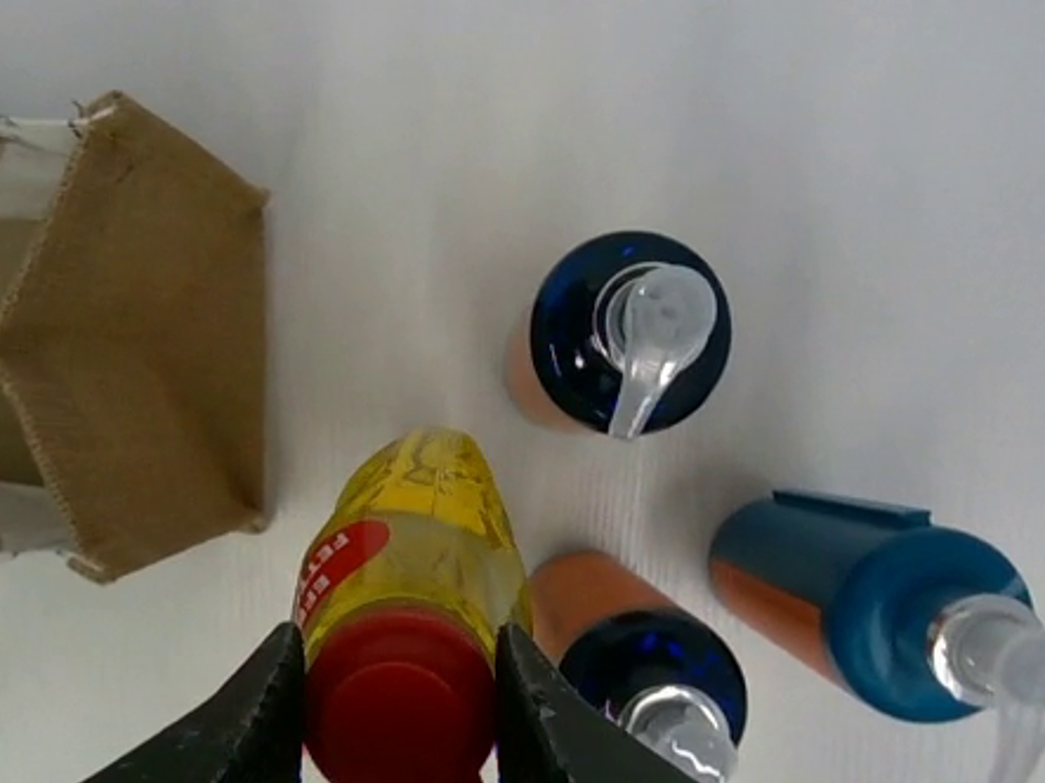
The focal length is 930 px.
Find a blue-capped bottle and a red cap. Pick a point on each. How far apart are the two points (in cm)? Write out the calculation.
Blue-capped bottle: pixel (621, 340), depth ~ 21.5 cm
Red cap: pixel (402, 687), depth ~ 13.0 cm
Offset in the image plane ~ 8.1 cm
Depth offset = 21.5 - 13.0 = 8.5 cm
Distance = sqrt(offset in the image plane**2 + depth offset**2) = sqrt(8.1**2 + 8.5**2) = 11.7 cm
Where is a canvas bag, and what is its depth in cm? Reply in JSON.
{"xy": [76, 258], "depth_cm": 24.7}
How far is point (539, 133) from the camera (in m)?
0.377
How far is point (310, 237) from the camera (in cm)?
38.3
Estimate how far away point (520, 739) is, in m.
0.114
